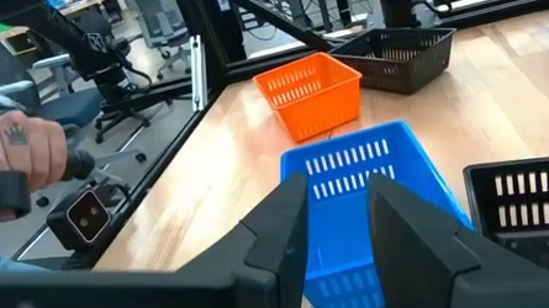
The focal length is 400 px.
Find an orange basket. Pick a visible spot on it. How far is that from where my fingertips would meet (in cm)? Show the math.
Where the fingertips would meet: pixel (339, 195), depth ≈ 10.9 cm
Orange basket: pixel (317, 97), depth ≈ 47.8 cm
Forward = object depth - fingertip depth = 47.8 - 10.9 = 36.9 cm
Right of the fingertips ≈ 1.0 cm
Down from the fingertips ≈ -5.3 cm
Total distance = √(forward² + right² + down²) = √(36.9² + 1.0² + (-5.3)²) = 37.3 cm
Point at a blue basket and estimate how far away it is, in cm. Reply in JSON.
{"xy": [380, 149], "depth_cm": 35.6}
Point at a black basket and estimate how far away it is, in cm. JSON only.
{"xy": [394, 67], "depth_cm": 51.7}
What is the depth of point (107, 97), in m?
0.916
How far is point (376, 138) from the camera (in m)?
0.351
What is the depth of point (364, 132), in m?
0.348
